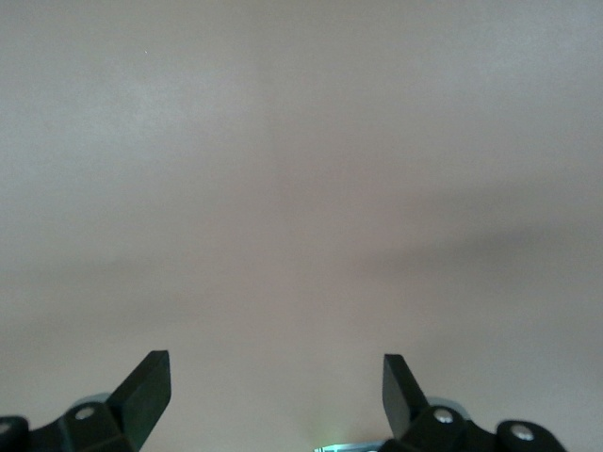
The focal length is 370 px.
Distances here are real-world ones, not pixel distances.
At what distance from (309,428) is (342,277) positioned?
28.8cm

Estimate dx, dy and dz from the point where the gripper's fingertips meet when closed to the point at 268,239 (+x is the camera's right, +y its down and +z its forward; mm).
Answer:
(-43, -41, 387)

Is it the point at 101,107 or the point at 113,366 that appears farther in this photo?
the point at 113,366

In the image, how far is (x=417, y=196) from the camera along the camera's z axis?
530mm

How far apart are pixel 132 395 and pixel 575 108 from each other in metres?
0.61

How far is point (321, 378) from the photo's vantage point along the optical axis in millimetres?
606

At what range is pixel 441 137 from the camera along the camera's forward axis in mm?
508

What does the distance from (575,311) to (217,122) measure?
0.62 meters

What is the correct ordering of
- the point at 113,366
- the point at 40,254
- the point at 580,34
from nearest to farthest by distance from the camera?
the point at 580,34 → the point at 40,254 → the point at 113,366

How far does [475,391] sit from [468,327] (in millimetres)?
121

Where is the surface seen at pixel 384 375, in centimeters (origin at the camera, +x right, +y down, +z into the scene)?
(3.2, 5.9, 14.5)

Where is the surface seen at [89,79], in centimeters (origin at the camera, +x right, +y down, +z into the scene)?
(-29.7, -20.5, 49.9)

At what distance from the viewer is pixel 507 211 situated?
1.742 feet

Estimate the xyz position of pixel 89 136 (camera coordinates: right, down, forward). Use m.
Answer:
(-0.306, -0.131, 0.518)

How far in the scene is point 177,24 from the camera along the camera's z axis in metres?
0.48

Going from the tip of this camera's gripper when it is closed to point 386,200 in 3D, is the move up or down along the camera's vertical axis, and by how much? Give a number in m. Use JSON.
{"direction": "up", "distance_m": 0.100}

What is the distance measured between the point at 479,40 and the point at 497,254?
0.30m

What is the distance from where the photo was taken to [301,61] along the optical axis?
1.600 ft

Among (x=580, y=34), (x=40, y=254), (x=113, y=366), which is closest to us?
(x=580, y=34)

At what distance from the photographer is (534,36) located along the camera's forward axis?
0.47 meters

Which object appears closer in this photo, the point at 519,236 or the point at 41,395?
the point at 519,236

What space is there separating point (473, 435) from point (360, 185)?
445 mm

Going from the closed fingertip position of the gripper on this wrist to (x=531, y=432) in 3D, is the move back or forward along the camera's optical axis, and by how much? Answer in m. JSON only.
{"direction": "back", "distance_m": 0.071}

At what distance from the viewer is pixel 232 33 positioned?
1.578 ft

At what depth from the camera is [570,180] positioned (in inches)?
20.37

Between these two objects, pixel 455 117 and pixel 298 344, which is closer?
pixel 455 117

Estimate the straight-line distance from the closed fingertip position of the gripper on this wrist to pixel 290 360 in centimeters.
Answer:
46.4
